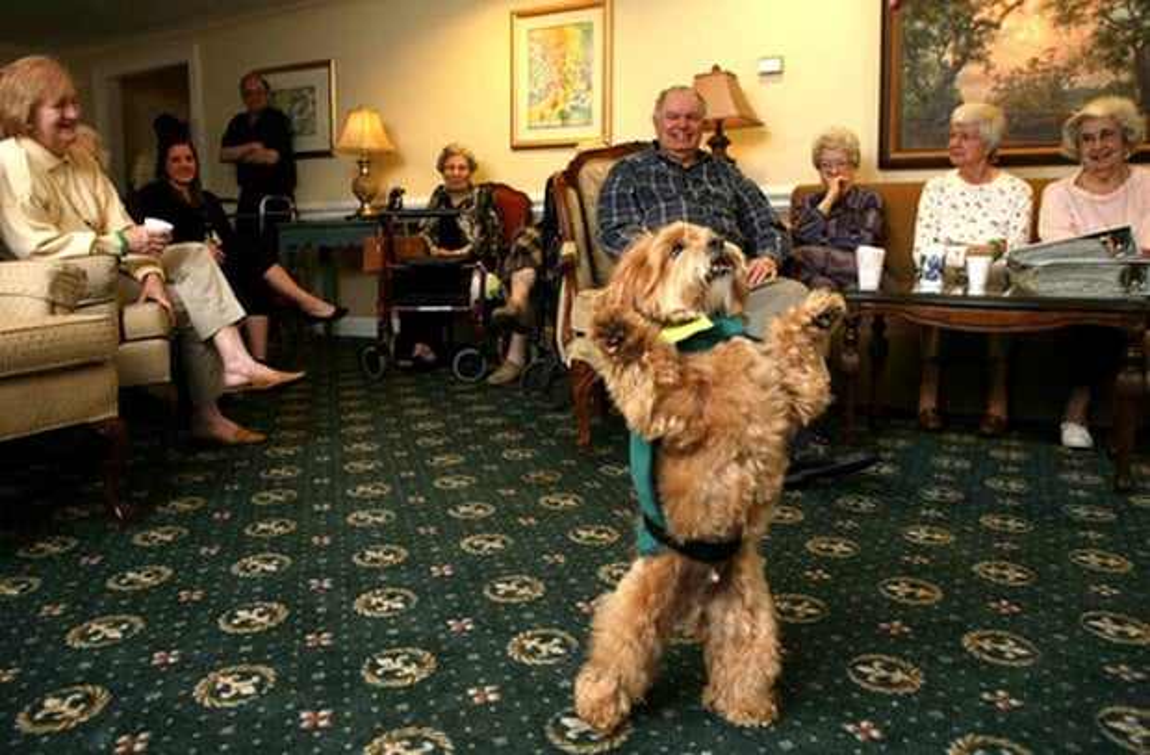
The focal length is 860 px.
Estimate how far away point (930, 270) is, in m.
3.05
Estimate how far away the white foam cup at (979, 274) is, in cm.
289.3
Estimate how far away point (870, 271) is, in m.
3.02
